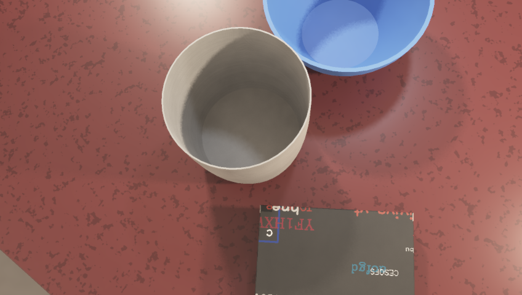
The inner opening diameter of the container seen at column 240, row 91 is 13.7 cm.
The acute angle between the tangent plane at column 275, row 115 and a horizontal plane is 0 deg.
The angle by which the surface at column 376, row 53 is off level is 59 deg.
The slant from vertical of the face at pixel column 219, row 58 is 2 deg.
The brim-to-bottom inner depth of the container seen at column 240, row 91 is 13.4 cm.
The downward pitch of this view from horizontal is 76 deg.
